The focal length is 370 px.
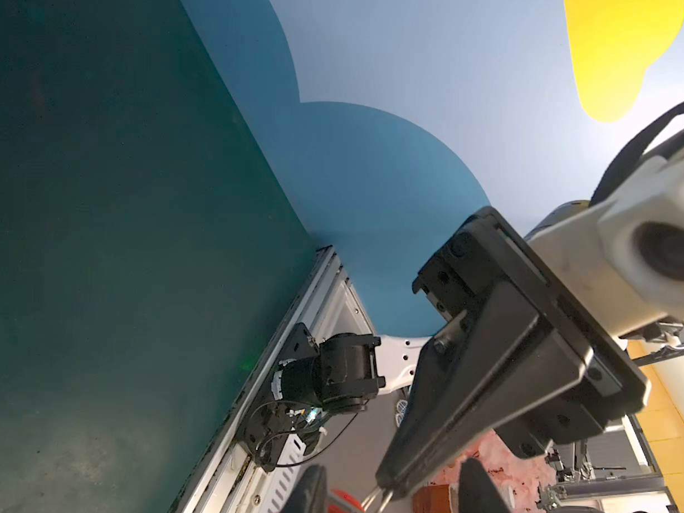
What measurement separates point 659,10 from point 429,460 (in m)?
0.643

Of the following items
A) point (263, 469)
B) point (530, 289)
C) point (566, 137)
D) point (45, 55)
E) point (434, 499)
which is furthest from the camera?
point (434, 499)

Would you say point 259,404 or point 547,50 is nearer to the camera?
point 259,404

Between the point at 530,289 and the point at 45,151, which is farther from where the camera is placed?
the point at 45,151

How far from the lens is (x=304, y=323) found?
0.593 meters

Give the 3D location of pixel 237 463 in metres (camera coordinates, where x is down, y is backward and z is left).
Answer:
(0.213, -0.430, 0.112)

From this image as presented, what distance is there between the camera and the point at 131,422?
13.91 inches

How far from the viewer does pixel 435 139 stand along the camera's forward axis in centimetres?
61.7

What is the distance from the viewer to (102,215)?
38.4 centimetres

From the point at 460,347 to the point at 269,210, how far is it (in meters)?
0.509

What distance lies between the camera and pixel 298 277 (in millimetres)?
639

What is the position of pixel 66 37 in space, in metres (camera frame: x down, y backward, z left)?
(-0.198, -0.406, 0.260)

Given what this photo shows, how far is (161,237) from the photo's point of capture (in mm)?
433

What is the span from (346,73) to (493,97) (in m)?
0.236

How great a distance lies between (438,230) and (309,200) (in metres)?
0.249

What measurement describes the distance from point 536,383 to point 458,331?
0.049 m

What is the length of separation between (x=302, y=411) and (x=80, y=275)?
0.274 m

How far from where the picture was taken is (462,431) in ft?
0.430

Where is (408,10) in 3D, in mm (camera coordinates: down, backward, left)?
(-333, -543, -100)

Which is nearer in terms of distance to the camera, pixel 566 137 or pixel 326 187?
pixel 566 137

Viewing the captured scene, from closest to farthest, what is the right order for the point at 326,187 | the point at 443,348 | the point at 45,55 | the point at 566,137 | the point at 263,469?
the point at 443,348 → the point at 45,55 → the point at 263,469 → the point at 566,137 → the point at 326,187

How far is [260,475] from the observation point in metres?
0.451

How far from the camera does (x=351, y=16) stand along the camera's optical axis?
0.566 m
